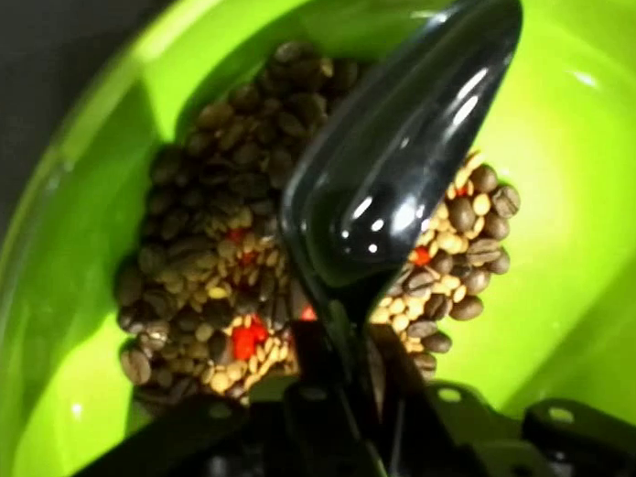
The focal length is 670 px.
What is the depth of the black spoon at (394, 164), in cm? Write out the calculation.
Real size ≈ 2.9 cm
Endpoints: (322, 129), (445, 189)
Apparent size = √((445 − 322)² + (189 − 129)²) = 137 px
Depth = focal length × real size ÷ apparent size = 670 × 2.9 ÷ 137 = 14.2 cm
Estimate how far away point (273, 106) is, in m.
0.175
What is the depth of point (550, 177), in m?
0.191
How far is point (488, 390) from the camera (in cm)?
21.6
